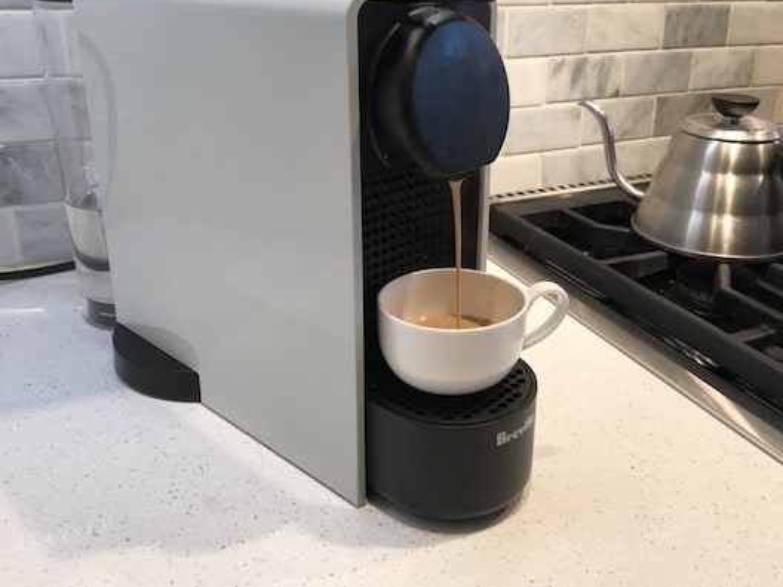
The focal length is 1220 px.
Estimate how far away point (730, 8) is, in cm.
114.8
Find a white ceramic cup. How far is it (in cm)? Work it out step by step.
Pixel: (460, 346)
Edges: (380, 338), (567, 312)
Size in pixels = sqrt((567 - 380)^2 + (338 - 312)^2) = 189 px
Actual size: about 9.6 cm
Depth = focal length * actual size / size in pixels = 1220 * 9.6 / 189 = 62.0 cm
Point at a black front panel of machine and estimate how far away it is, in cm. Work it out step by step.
Pixel: (405, 190)
Edges: (381, 365), (405, 3)
Size in pixels = sqrt((405 - 381)^2 + (365 - 3)^2) = 363 px
Actual size: about 19.2 cm
Depth = focal length * actual size / size in pixels = 1220 * 19.2 / 363 = 64.5 cm
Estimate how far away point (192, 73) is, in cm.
65.7
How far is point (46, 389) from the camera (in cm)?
73.2
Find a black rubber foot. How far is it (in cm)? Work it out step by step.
Pixel: (153, 369)
Edges: (111, 341), (199, 400)
Size in pixels = sqrt((199 - 111)^2 + (400 - 341)^2) = 106 px
Actual size: about 6.3 cm
Depth = focal length * actual size / size in pixels = 1220 * 6.3 / 106 = 72.5 cm
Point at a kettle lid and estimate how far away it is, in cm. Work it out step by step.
Pixel: (731, 122)
Edges: (687, 117), (777, 128)
Size in pixels = sqrt((777 - 687)^2 + (128 - 117)^2) = 91 px
Actual size: about 6.7 cm
Depth = focal length * actual size / size in pixels = 1220 * 6.7 / 91 = 89.8 cm
